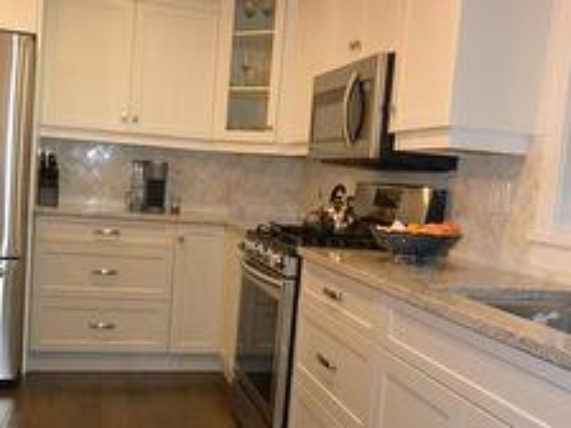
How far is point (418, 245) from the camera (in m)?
2.23
